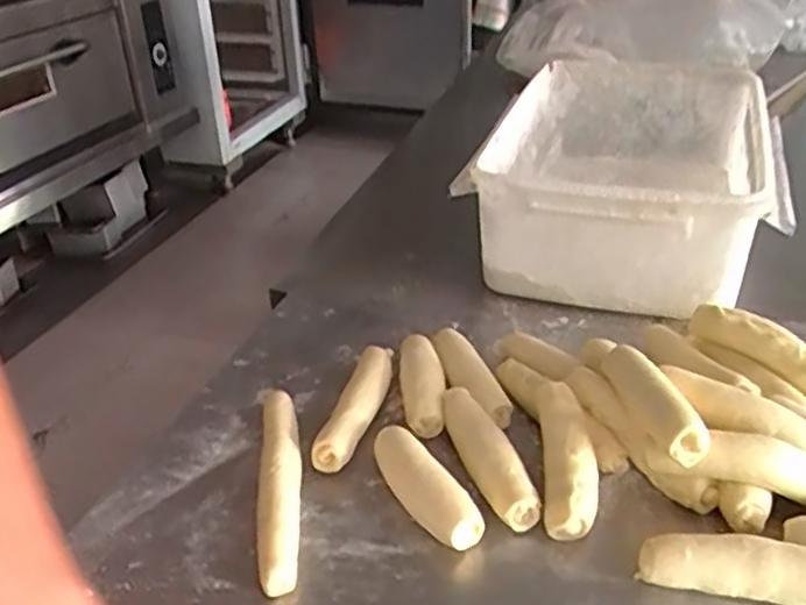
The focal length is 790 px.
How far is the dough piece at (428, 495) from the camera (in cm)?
45.8
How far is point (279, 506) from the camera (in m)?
0.46
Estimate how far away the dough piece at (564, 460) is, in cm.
46.3
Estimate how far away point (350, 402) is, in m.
0.52
